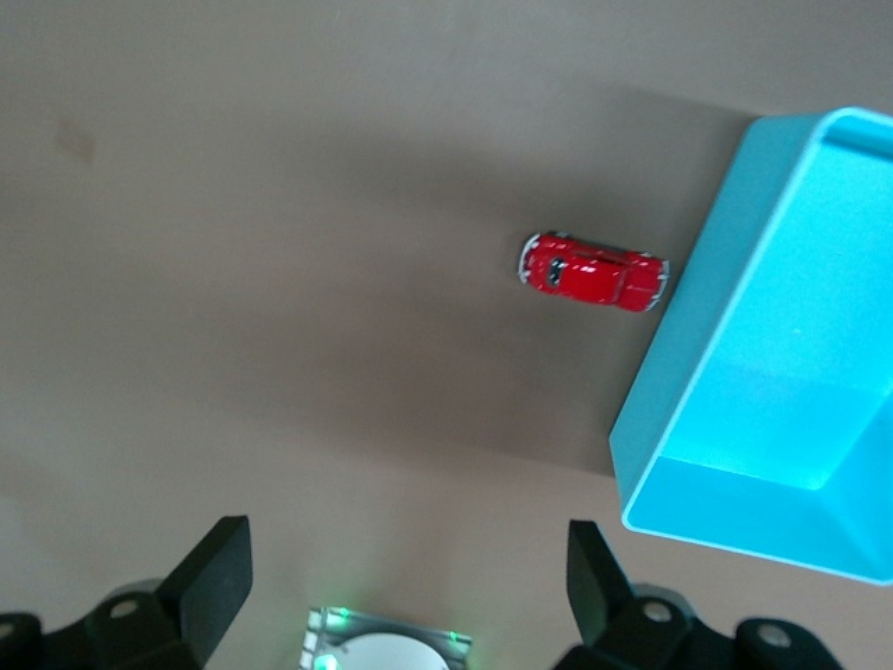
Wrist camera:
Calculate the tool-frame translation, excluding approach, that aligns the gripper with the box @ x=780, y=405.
Go 31.3 centimeters to the right and 3.9 centimeters down.
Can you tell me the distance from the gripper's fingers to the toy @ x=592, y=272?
My estimate: 29.2 centimeters.
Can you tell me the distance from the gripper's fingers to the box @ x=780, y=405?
My estimate: 44.6 centimeters.
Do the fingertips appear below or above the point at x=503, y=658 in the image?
In the image, the fingertips are above the point at x=503, y=658.
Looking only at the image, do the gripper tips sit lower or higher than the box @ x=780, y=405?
The gripper tips are lower in the image.
